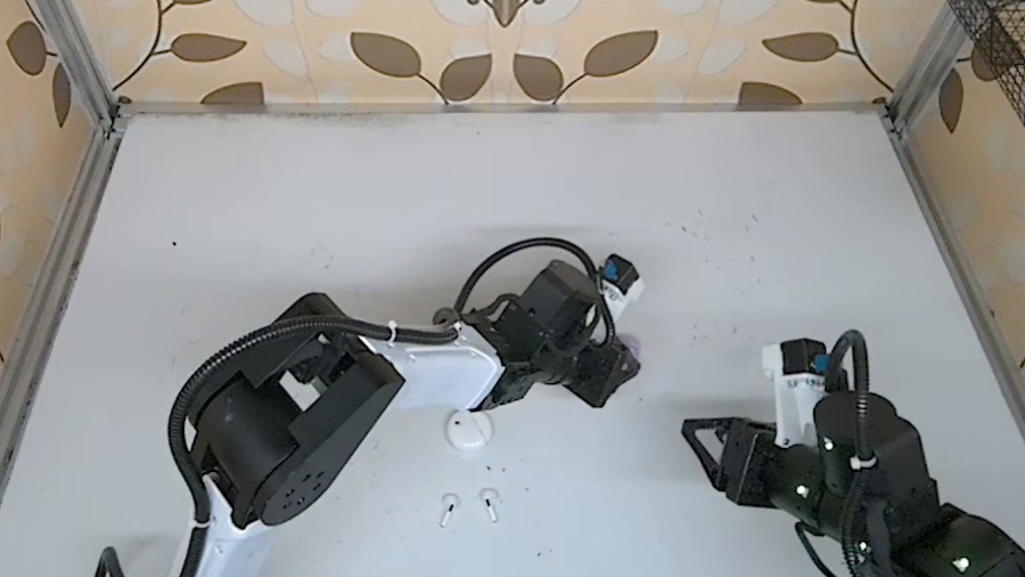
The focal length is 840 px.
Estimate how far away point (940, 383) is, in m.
0.949
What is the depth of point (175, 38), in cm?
117.3
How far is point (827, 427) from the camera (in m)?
0.611
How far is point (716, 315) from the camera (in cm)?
101.6
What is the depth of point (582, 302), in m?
0.770
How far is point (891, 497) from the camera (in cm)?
58.4
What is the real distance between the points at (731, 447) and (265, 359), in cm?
41.0
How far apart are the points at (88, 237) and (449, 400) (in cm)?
65.2
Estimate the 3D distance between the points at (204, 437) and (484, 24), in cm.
74.3
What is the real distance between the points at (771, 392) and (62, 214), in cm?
94.5
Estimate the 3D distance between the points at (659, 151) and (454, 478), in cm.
56.8
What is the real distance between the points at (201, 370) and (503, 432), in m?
0.501
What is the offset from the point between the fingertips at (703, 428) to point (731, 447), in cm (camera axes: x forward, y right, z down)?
-8.7, -0.2, -0.8
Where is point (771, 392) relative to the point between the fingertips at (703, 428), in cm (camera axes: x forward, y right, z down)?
-8.2, 3.4, -5.3
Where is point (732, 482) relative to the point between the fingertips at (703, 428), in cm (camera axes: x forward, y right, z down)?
-10.6, -0.7, 1.6
